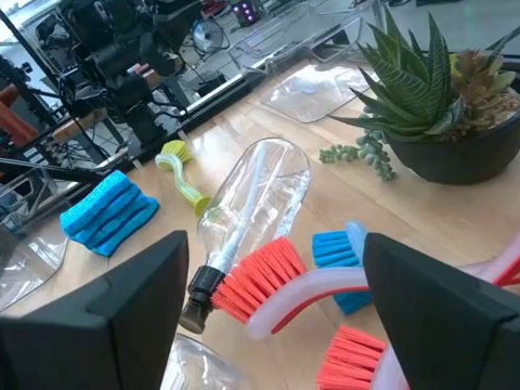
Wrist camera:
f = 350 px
- Image vertical correction to aim the jaws at the red bristles near (257, 284): down
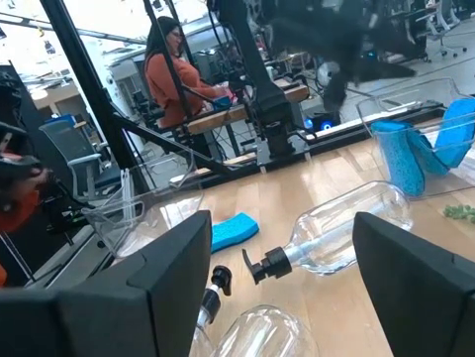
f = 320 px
- Image vertical correction to aim the jaws at the bottles near (332, 238): down
